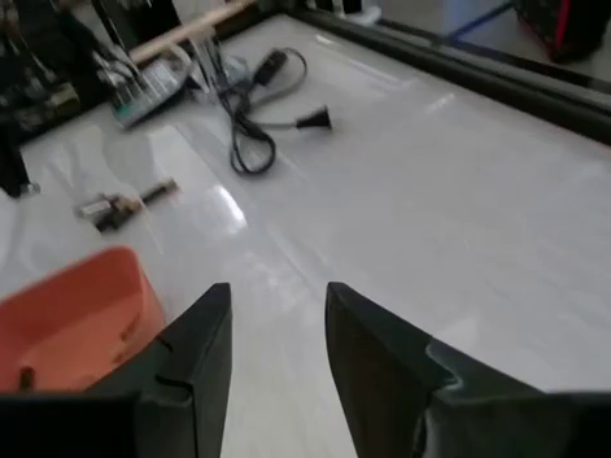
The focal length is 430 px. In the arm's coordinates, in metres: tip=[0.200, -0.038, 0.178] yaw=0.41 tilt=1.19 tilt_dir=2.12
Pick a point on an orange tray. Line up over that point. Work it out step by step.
Orange tray: at (60, 332)
Spot straight below the gripper: below the picture
Gap right in the picture ~ -0.236 m
Gap up in the picture ~ 0.141 m
Picture right, in the arm's axes = (cos(yaw), sin(yaw)) = (cos(0.41), sin(0.41)) = (0.917, 0.399)
Picture up, in the arm's axes = (-sin(yaw), cos(yaw)) = (-0.399, 0.917)
Move = gap right * picture right + gap up * picture up = -0.236 * (0.917, 0.399) + 0.141 * (-0.399, 0.917) = (-0.273, 0.035) m
Goal = tip + move = (0.200, -0.038) + (-0.273, 0.035) = (-0.073, -0.003) m
Distance to move = sqrt((-0.273)**2 + 0.035**2) = 0.275 m
Lined up before moving (within 0.02 m)? 0.275 >= 0.02, so no
